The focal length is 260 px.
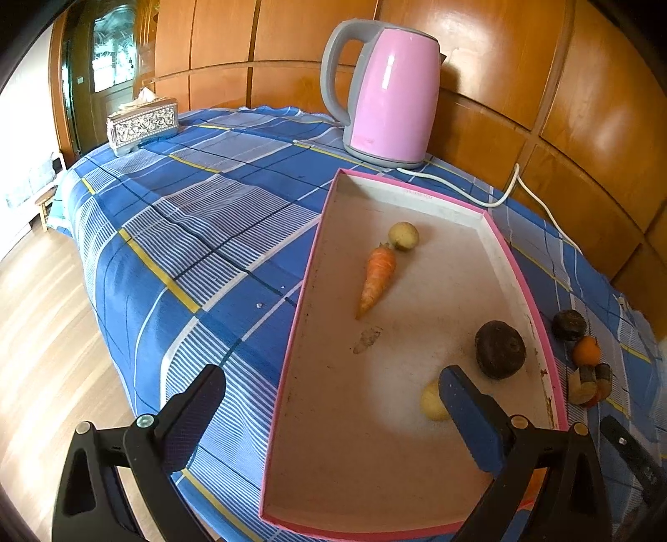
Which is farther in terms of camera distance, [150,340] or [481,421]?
[150,340]

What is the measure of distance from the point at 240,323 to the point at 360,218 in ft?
0.51

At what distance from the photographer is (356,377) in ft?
0.47

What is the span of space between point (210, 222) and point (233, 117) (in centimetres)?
50.9

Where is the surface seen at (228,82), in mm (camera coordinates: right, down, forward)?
(-338, -687, 585)

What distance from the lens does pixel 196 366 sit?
139mm

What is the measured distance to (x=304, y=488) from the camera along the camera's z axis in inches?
3.85

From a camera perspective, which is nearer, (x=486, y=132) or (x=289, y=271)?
(x=289, y=271)

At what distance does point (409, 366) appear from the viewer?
5.94 inches

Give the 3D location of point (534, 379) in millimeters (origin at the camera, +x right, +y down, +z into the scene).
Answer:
(158, 69, 144)

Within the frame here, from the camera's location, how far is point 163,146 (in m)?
0.38

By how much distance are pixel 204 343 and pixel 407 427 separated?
0.433ft

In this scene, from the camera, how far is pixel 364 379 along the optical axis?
14.2cm

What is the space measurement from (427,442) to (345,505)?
5.8cm

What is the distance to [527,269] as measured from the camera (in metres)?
0.26

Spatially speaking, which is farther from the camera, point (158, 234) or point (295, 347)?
point (158, 234)

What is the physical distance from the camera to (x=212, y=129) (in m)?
0.45

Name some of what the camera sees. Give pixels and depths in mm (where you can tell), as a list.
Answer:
- dark round fruit (499, 349): 141 mm
- pale round fruit (403, 236): 211 mm
- pink-rimmed tray (312, 269)
- patterned tissue box (142, 125): 351 mm
- blue checked cloth (200, 234): 207 mm
- carrot (377, 279): 177 mm
